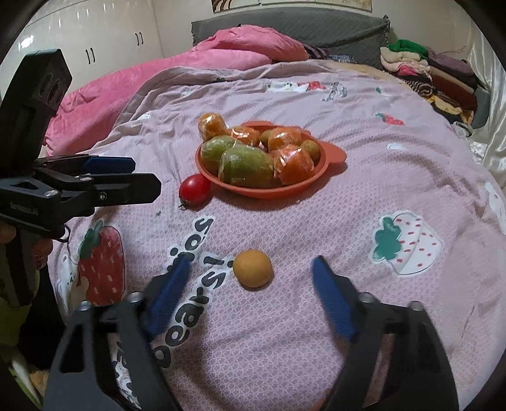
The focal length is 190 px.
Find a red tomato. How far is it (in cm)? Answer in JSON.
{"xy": [195, 190], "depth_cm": 17.6}
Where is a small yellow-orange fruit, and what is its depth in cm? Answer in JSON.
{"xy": [253, 268], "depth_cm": 12.3}
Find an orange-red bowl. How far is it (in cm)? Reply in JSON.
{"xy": [317, 174], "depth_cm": 16.3}
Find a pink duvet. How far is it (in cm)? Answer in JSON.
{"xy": [221, 54], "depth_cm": 52.9}
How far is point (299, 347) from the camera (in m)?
0.089
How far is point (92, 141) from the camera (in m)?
0.345
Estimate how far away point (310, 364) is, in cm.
8.0
